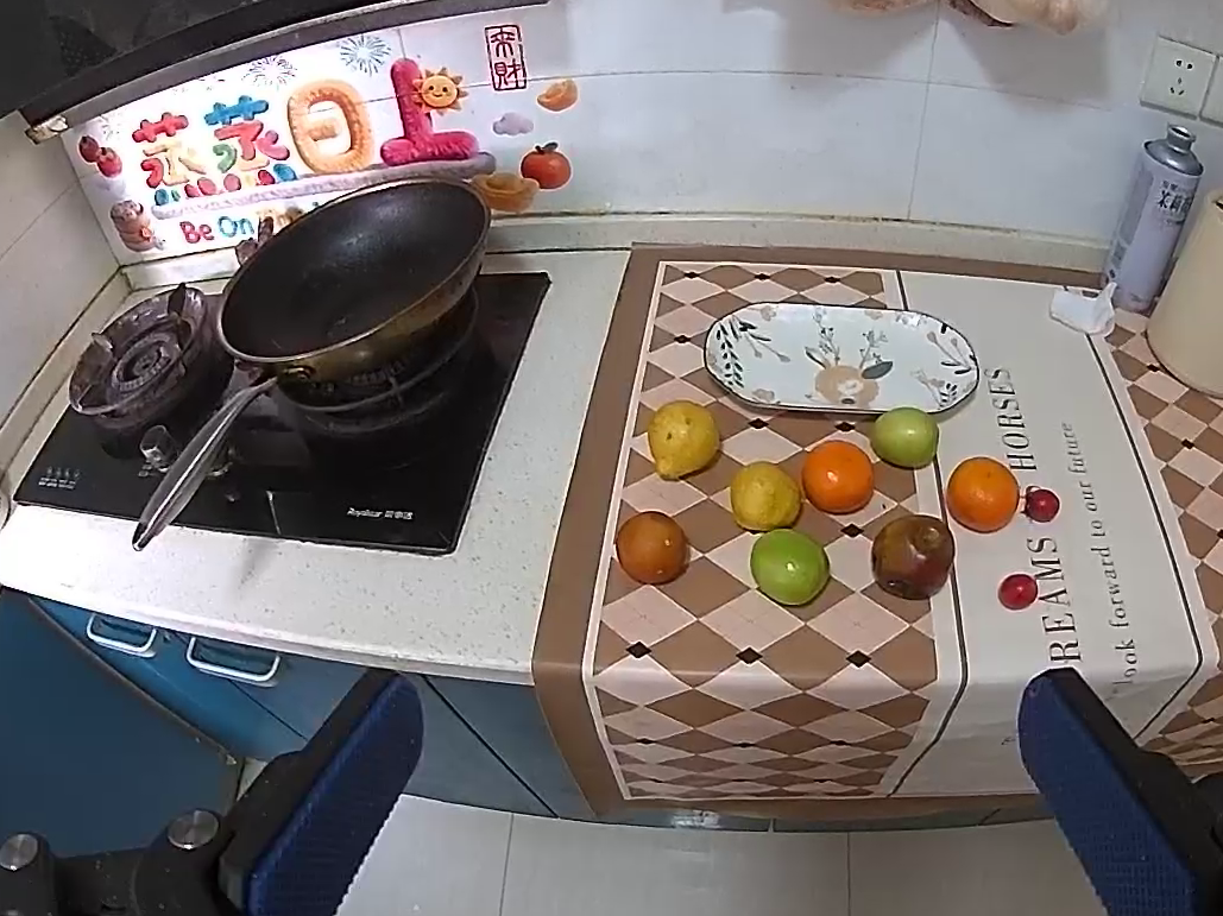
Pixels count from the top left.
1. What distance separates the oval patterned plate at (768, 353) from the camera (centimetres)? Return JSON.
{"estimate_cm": 73.9}
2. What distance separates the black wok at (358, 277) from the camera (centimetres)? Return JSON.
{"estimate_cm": 73.9}
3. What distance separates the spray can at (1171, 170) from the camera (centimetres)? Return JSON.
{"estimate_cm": 66.1}
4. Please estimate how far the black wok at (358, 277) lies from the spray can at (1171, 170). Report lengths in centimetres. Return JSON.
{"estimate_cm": 93.4}
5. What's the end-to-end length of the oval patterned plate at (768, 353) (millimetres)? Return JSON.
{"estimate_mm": 276}
